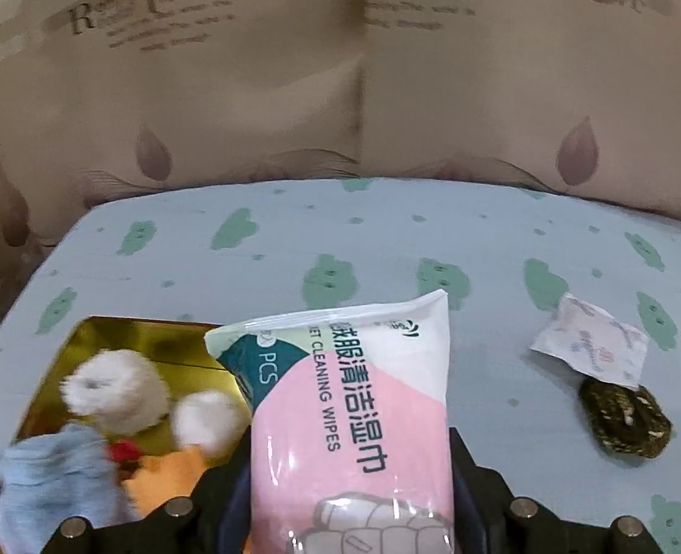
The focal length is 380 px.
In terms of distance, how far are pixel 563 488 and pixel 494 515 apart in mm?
152

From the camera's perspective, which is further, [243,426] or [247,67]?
[247,67]

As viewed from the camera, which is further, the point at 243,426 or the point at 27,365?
the point at 27,365

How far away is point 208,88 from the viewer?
0.35 metres

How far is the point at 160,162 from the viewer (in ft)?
1.38

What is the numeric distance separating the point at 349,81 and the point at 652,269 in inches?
14.77

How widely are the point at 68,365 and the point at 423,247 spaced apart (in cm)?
30.3

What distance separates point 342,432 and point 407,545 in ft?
0.11

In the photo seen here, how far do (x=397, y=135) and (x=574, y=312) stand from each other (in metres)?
0.25

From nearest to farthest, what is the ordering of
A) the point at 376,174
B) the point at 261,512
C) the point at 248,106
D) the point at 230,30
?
the point at 261,512
the point at 230,30
the point at 248,106
the point at 376,174

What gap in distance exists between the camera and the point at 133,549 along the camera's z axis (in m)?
0.06

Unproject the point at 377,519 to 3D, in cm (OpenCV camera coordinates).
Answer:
(0.9, 5.7, 7.6)

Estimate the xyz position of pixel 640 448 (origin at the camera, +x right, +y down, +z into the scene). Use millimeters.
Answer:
(184, 96, 157)

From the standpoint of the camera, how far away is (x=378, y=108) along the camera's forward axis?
364 millimetres

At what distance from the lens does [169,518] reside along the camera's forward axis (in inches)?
2.54

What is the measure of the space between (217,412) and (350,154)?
319 millimetres

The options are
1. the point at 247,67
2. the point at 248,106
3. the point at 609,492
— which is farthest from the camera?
the point at 248,106

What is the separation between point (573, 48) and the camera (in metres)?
0.27

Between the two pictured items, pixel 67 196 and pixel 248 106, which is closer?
pixel 248 106

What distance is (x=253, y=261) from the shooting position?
33.3 centimetres

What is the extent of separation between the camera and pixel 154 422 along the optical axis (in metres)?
0.21

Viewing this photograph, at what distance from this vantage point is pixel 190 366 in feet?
0.80

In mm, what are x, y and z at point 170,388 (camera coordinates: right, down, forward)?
(-118, 73, 232)
